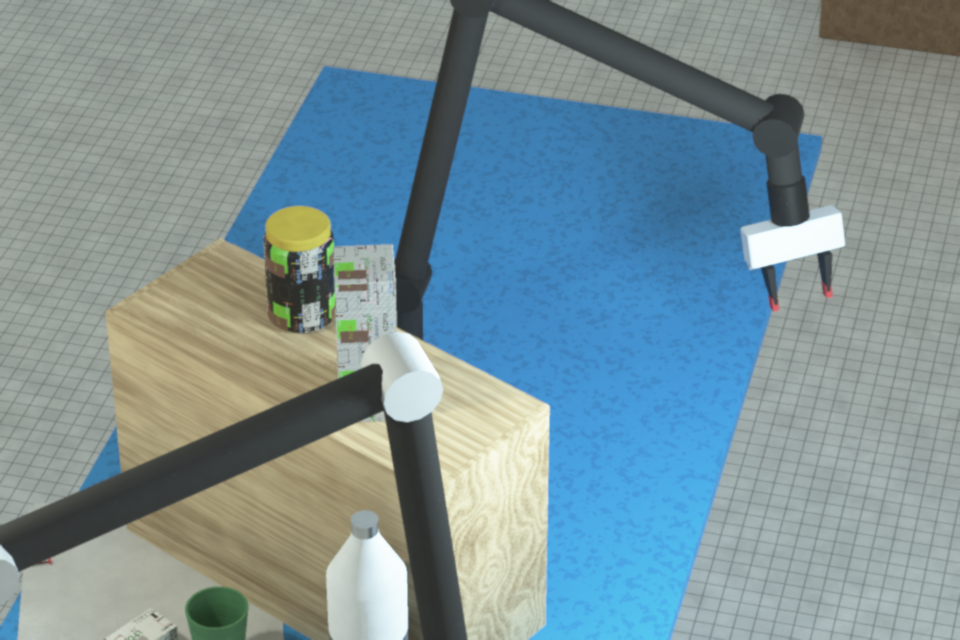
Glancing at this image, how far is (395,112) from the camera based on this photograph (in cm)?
437.2

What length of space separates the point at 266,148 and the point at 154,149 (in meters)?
0.22

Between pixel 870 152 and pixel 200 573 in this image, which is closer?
pixel 200 573

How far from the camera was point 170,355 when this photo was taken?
336.5cm

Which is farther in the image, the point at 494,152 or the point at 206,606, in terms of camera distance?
the point at 494,152

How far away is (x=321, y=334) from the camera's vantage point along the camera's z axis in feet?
11.09

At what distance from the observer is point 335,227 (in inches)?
162.72

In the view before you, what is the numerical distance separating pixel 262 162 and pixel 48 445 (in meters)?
0.91

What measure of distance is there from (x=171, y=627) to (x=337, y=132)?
112.5 centimetres

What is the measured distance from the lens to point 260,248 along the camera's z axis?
13.427ft

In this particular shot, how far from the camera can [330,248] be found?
3333 mm

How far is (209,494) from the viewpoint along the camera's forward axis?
345.1 centimetres

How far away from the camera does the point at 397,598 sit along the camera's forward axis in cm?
318.6

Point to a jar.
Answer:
[299, 269]

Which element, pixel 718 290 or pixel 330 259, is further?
pixel 718 290

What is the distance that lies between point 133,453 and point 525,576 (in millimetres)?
507

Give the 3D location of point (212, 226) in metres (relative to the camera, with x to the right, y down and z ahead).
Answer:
(-0.498, -0.174, 5.439)

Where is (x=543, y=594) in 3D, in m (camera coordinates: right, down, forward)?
(0.075, 0.323, 3.439)
